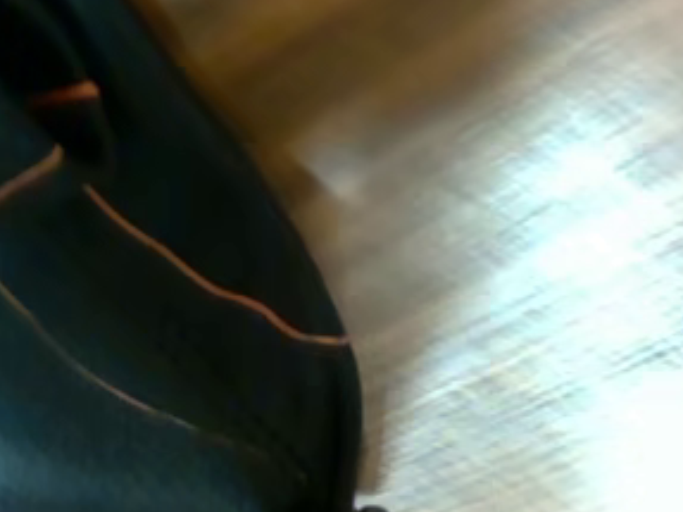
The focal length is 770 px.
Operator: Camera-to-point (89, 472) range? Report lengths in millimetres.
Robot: ~93 mm.
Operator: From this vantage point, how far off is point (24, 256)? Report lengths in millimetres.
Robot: ~76 mm.
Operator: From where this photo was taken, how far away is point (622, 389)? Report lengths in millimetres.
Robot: ~91 mm.
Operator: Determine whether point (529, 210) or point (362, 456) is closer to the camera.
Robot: Point (529, 210).
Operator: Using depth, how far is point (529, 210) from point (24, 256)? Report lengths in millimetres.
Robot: ~50 mm.
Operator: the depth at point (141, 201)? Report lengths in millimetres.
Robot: ~73 mm.
